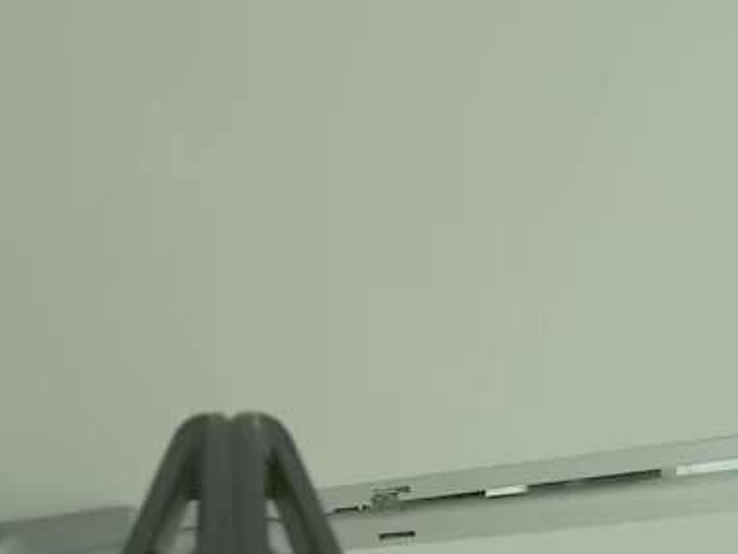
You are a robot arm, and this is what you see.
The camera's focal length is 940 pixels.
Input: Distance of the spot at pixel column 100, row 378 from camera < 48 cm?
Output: no
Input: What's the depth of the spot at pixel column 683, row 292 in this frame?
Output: 82.2 cm
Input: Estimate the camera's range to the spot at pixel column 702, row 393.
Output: 87.0 cm
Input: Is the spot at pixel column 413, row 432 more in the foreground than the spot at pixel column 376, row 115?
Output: no
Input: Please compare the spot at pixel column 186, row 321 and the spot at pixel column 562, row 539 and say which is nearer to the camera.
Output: the spot at pixel column 186, row 321
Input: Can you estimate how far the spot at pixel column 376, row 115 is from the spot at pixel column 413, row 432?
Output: 29.9 cm
